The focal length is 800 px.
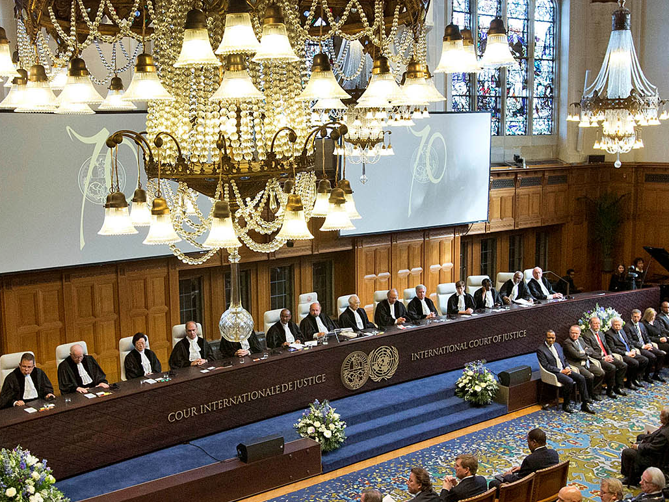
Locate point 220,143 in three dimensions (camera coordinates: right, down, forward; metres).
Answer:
(-0.55, -0.52, 3.82)

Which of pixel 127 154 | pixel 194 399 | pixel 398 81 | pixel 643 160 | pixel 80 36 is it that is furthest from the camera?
pixel 643 160

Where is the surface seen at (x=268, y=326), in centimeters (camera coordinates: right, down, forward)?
(-90, 102, 1073)

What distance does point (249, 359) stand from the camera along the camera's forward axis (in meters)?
9.43

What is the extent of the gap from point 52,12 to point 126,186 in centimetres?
723

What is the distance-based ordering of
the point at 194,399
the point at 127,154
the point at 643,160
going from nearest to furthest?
the point at 194,399 → the point at 127,154 → the point at 643,160

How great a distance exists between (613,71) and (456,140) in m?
3.50

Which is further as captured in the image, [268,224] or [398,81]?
[398,81]

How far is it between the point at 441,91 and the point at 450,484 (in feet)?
30.4

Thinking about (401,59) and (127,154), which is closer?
(401,59)

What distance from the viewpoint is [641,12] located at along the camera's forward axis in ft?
57.1

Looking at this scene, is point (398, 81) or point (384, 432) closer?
point (398, 81)

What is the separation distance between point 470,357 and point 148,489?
5915 millimetres

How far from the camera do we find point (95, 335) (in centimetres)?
1112

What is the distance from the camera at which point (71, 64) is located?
13.6 feet

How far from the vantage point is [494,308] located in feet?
42.2

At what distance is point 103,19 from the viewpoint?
168 inches

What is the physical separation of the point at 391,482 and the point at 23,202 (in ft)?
18.9

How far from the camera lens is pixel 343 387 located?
1046 centimetres

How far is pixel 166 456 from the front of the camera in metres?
8.50

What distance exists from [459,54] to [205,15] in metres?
1.51

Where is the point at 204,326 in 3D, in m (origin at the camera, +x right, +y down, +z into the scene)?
(-2.08, 1.20, 12.56)

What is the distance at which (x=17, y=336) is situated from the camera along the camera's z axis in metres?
10.3
